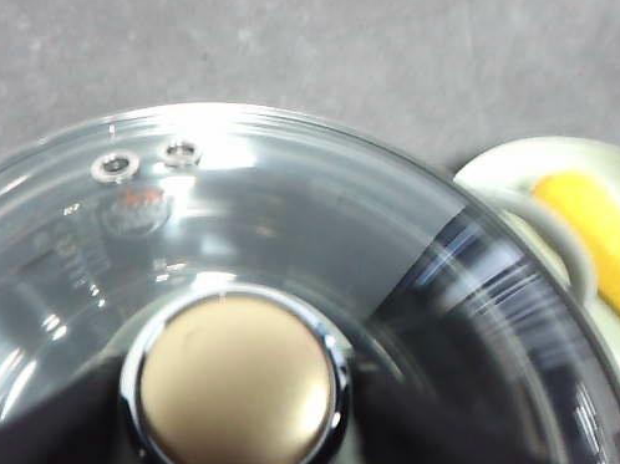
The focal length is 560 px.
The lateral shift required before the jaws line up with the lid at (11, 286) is 3 inches left.
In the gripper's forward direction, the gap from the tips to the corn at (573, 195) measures 8 inches.
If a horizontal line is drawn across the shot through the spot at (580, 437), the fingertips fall above it.
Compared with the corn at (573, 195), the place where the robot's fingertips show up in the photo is lower.
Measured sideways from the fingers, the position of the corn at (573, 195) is 8 inches right.
